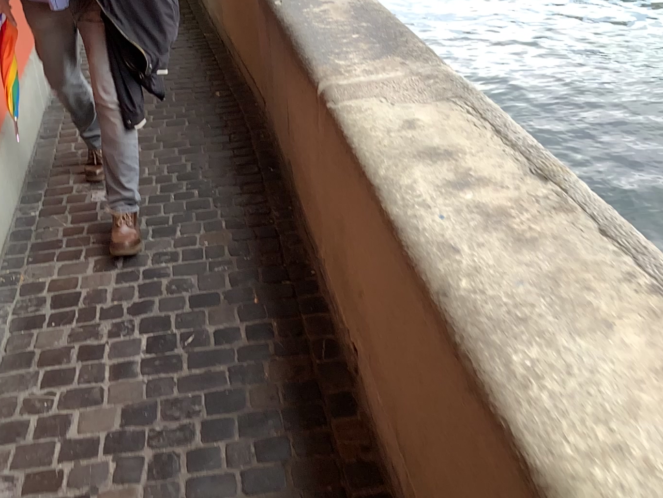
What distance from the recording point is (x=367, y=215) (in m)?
1.74

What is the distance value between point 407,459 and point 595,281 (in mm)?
580

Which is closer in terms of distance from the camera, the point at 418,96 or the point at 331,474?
the point at 331,474

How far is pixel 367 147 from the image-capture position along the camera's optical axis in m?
1.80

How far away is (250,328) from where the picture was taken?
2288 mm

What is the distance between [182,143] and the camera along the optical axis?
354 cm

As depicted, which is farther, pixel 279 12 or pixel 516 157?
pixel 279 12

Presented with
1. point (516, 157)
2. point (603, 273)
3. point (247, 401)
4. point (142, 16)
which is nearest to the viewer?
point (603, 273)

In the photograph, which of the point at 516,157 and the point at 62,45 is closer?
the point at 516,157

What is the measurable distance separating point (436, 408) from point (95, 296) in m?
1.46

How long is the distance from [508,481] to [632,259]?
0.53m

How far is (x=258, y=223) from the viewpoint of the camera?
285 cm

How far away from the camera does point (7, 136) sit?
3039 mm

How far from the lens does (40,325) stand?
2339 millimetres

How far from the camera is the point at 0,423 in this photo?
1967 millimetres

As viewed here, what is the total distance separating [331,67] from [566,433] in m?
1.52

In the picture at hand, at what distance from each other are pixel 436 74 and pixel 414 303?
1.00m

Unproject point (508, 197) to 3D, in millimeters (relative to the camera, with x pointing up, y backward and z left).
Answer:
(102, -1555, -350)

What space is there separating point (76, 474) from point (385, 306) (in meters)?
0.84

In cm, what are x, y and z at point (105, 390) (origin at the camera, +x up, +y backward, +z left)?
(-38, -207, 61)

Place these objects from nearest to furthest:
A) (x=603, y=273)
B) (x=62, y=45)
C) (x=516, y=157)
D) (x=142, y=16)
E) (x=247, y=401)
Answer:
(x=603, y=273)
(x=516, y=157)
(x=247, y=401)
(x=142, y=16)
(x=62, y=45)

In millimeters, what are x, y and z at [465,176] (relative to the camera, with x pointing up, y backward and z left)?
(153, -1642, -280)

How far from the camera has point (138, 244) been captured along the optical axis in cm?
272
